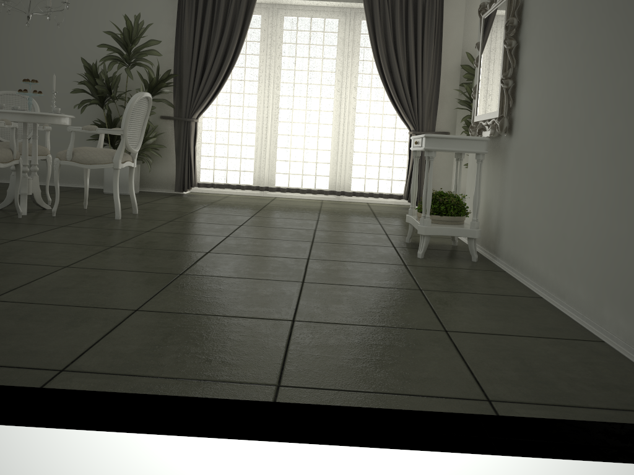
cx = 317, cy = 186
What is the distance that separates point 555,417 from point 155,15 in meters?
6.64

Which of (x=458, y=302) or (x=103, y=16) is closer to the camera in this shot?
(x=458, y=302)

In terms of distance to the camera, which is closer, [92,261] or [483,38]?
[92,261]

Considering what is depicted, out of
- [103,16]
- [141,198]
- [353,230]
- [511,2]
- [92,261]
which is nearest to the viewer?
[92,261]

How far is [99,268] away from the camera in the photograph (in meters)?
2.78

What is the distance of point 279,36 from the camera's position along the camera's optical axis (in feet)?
22.2

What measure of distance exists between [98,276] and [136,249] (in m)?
0.69

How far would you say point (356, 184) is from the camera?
686 cm

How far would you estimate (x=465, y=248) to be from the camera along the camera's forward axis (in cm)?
403

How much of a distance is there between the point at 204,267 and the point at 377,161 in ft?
13.7

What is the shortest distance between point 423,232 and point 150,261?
1686 millimetres

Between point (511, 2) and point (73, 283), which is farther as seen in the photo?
point (511, 2)

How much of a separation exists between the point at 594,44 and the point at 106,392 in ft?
7.66

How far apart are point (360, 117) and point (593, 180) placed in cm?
467

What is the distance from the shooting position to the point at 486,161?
12.9ft

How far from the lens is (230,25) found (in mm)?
6606

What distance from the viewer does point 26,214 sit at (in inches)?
174

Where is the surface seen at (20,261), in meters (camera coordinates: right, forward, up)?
(-1.53, 2.82, -0.39)

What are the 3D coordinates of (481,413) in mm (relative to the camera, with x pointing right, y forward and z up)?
(431, 1435, -598)

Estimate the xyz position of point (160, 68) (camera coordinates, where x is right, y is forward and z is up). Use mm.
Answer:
(-1975, 6905, 1478)

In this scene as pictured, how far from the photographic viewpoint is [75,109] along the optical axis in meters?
6.97

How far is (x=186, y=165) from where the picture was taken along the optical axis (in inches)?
261

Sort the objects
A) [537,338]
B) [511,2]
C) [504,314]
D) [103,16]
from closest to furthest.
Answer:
[537,338] < [504,314] < [511,2] < [103,16]
